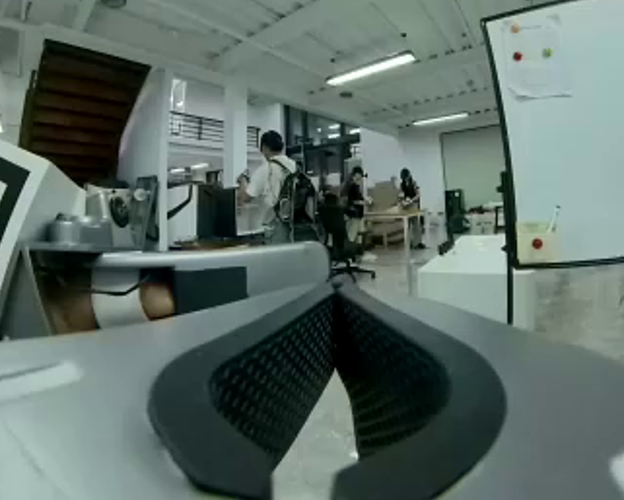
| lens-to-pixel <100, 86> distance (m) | 2.585 |
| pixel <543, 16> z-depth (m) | 0.543 |
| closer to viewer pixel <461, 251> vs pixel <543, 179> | pixel <543, 179> |
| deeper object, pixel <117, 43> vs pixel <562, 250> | pixel <117, 43> |
